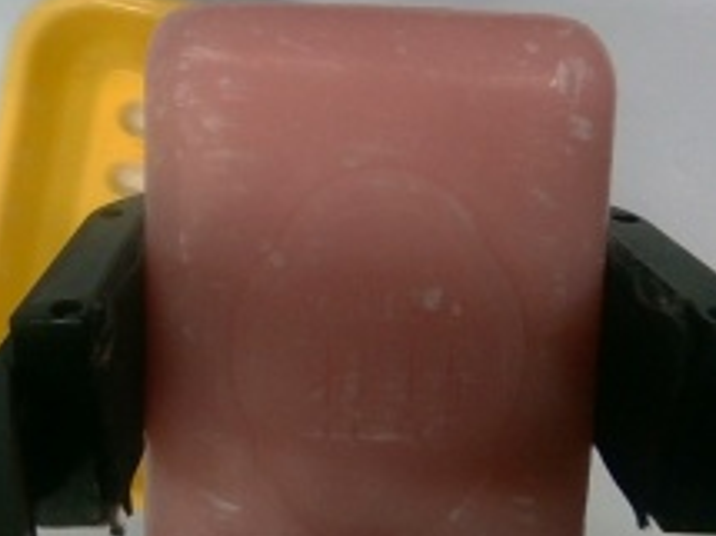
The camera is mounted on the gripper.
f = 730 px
depth of the pink soap bar near (377, 317) (meters):
0.071
the spot at (108, 414) distance from lens (meters):
0.067
the dish near (54, 151) depth value (meters):
0.188
the spot at (544, 407) depth (meters):
0.076
